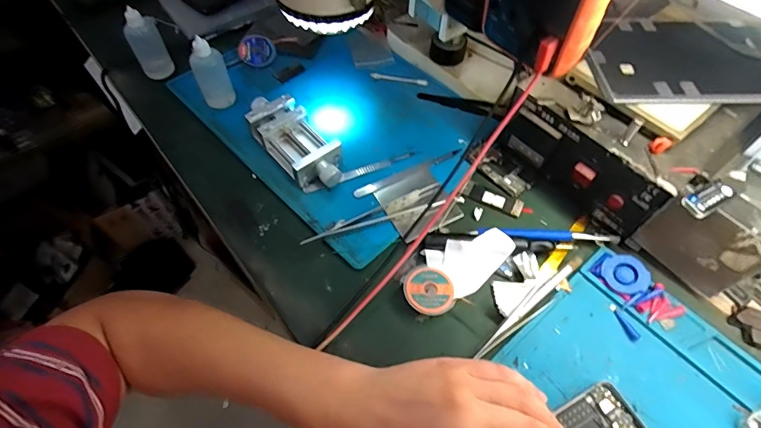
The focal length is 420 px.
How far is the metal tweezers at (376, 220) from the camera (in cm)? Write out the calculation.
Edge pixels: (300, 245), (439, 189)
Physical size across the view ≈ 14.6 cm
Apparent size = √((439 - 300)² + (245 - 189)²) = 150 px
Depth = focal length · physical size / apparent size = 420 · 14.6 / 150 = 40.9 cm
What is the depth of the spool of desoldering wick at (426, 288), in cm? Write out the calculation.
Edge pixels: (403, 291), (454, 291)
Physical size across the view ≈ 4.5 cm
Apparent size = 454 - 403 = 51 px
Depth = focal length · physical size / apparent size = 420 · 4.5 / 51 = 37.1 cm
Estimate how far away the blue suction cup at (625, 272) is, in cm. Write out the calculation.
Edge pixels: (600, 274), (651, 275)
Physical size across the view ≈ 4.6 cm
Apparent size = √((651 - 600)² + (275 - 274)²) = 51 px
Depth = focal length · physical size / apparent size = 420 · 4.6 / 51 = 37.9 cm
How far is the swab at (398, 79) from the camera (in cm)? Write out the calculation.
Edge pixels: (369, 75), (428, 83)
Physical size across the view ≈ 7.5 cm
Apparent size = √((428 - 369)² + (83 - 75)²) = 60 px
Depth = focal length · physical size / apparent size = 420 · 7.5 / 60 = 52.5 cm
